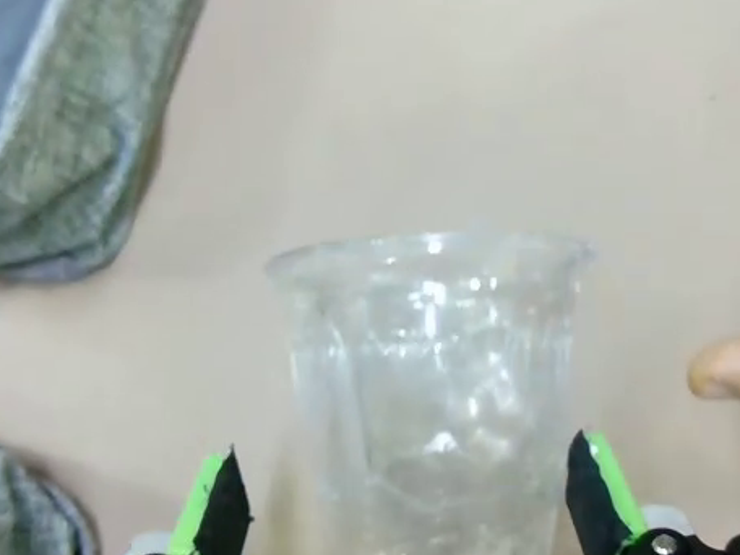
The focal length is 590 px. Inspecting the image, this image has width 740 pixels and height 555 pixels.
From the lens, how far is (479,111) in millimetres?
227

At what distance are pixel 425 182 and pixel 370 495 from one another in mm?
114

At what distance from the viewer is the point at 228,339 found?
207 mm

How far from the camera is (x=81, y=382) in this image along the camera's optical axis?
20.6 centimetres

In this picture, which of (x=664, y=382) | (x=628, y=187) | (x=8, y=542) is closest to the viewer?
(x=8, y=542)

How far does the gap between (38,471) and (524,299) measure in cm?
19.1

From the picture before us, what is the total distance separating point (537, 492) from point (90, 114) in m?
0.195

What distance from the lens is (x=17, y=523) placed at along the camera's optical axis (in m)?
0.156

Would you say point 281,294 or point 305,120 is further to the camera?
point 305,120

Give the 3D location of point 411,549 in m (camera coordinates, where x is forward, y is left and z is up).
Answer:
(0.173, -0.013, -0.085)

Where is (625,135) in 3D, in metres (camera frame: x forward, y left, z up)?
(0.220, -0.102, 0.058)

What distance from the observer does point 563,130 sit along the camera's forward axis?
22.3cm

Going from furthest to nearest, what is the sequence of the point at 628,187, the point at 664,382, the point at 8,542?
the point at 628,187 → the point at 664,382 → the point at 8,542

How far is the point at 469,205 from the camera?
0.709 feet

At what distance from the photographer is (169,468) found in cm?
19.5

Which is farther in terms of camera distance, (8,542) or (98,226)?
(98,226)

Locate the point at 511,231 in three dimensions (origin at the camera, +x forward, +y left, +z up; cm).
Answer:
(21.2, -5.2, 1.7)

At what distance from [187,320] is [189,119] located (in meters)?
0.085

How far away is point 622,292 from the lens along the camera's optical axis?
0.203 metres

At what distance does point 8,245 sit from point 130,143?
0.060 m

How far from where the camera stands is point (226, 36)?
246 millimetres

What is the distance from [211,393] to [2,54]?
0.213 metres
